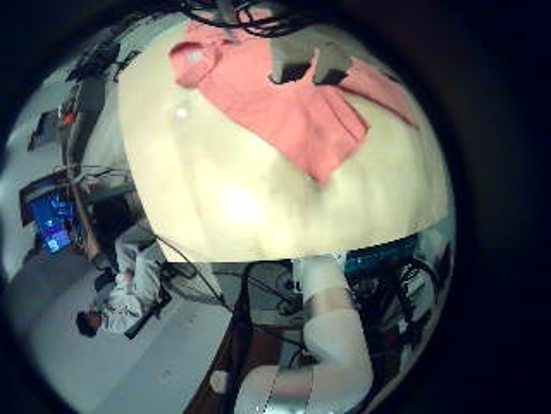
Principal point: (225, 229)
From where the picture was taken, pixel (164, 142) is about 237 mm away.
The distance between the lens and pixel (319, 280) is 187 mm.
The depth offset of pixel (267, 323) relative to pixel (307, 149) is 973 mm.
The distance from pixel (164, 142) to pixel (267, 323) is 1597 mm.
